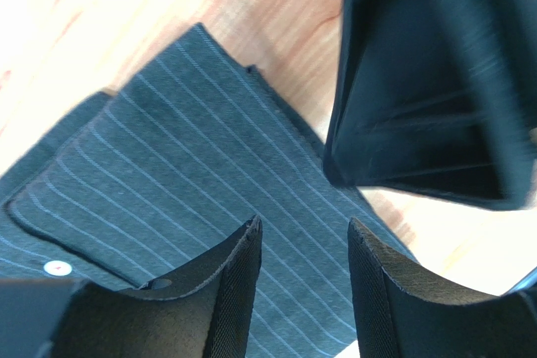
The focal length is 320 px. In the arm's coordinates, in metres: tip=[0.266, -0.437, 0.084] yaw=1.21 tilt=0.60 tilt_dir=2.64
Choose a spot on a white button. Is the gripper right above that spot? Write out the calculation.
White button: pixel (56, 267)
Spot straight below the gripper: (298, 194)
Error right in the picture: about -0.134 m
Error up in the picture: about -0.036 m
Picture right, in the arm's axes = (cos(yaw), sin(yaw)) = (cos(1.21), sin(1.21)) = (0.353, 0.936)
Picture up, in the arm's axes = (-sin(yaw), cos(yaw)) = (-0.936, 0.353)
Move = error right * picture right + error up * picture up = -0.134 * (0.353, 0.936) + (-0.036) * (-0.936, 0.353) = (-0.014, -0.138) m
New position = tip + move = (0.266, -0.437) + (-0.014, -0.138) = (0.252, -0.575) m
Distance to move = sqrt((-0.014)^2 + (-0.138)^2) = 0.139 m
Lined up (within 0.02 m)? 0.139 >= 0.02, so no
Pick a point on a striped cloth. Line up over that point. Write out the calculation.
Striped cloth: pixel (192, 158)
Spot straight below the gripper: (298, 194)
Error right in the picture: about -0.058 m
Error up in the picture: about 0.023 m
Picture right, in the arm's axes = (cos(yaw), sin(yaw)) = (cos(1.21), sin(1.21)) = (0.353, 0.936)
Picture up, in the arm's axes = (-sin(yaw), cos(yaw)) = (-0.936, 0.353)
Move = error right * picture right + error up * picture up = -0.058 * (0.353, 0.936) + 0.023 * (-0.936, 0.353) = (-0.042, -0.046) m
New position = tip + move = (0.266, -0.437) + (-0.042, -0.046) = (0.224, -0.483) m
Distance to move = sqrt((-0.042)^2 + (-0.046)^2) = 0.062 m
Lined up to begin with (within 0.02 m)? 0.062 >= 0.02, so no
